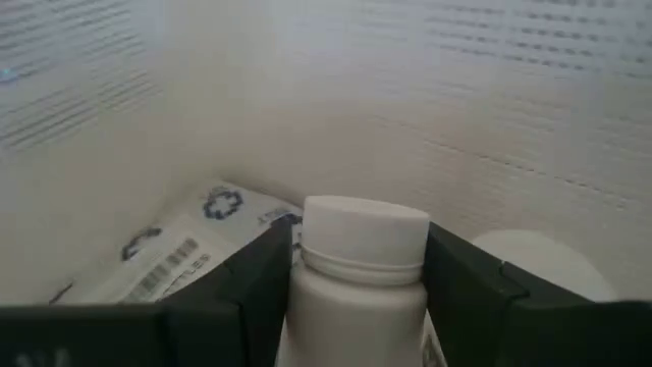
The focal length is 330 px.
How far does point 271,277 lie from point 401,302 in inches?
1.28

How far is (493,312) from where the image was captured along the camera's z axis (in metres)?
0.06

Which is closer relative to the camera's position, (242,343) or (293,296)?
(242,343)

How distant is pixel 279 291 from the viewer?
0.276 ft

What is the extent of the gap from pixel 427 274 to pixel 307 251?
0.113ft

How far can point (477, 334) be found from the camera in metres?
0.07

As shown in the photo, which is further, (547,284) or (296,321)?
(296,321)

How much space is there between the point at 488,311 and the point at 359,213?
3.5cm

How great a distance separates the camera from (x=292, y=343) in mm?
89

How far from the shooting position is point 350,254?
83 millimetres

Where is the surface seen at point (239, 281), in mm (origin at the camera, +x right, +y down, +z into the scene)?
(-17, 19, 65)

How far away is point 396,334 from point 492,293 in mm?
27

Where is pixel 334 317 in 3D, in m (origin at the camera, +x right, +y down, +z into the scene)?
(0.002, 0.033, 0.081)

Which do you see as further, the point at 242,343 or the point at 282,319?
the point at 282,319

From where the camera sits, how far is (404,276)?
0.09 m

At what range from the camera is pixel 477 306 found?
7.0 centimetres

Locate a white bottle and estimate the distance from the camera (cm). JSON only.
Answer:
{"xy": [363, 274], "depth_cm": 8.3}

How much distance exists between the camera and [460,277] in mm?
76
